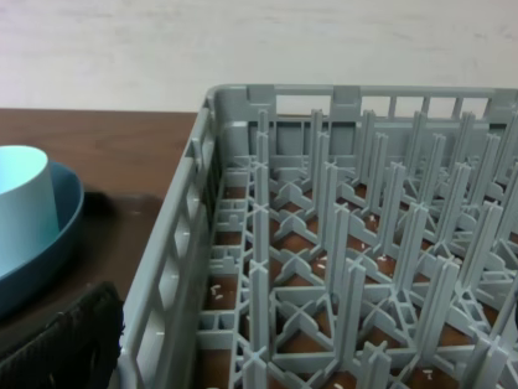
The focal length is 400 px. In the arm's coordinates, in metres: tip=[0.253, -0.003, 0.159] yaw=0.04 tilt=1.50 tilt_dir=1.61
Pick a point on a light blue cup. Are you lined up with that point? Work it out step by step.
Light blue cup: at (9, 231)
Where the gripper would land if lowered vertically: below the image
Offset right in the image ≈ -0.210 m
Offset up in the image ≈ 0.157 m
Image right, in the arm's axes = (cos(yaw), sin(yaw)) = (cos(0.04), sin(0.04)) = (0.999, 0.040)
Image up, in the arm's axes = (-sin(yaw), cos(yaw)) = (-0.040, 0.999)
Move = offset right * image right + offset up * image up = -0.210 * (0.999, 0.040) + 0.157 * (-0.040, 0.999) = (-0.216, 0.148) m
Target = tip + move = (0.253, -0.003) + (-0.216, 0.148) = (0.037, 0.145) m
Length of the move = sqrt((-0.216)^2 + 0.148^2) = 0.262 m
Lined up (within 0.02 m)? 0.262 >= 0.02, so no
